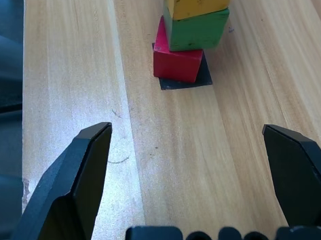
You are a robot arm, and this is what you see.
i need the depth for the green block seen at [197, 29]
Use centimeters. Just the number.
20.2
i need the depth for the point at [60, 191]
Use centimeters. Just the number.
7.9
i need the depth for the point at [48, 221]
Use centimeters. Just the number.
7.3
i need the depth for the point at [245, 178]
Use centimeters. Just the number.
22.0
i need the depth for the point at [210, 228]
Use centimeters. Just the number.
20.5
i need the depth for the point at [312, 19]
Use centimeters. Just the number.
29.0
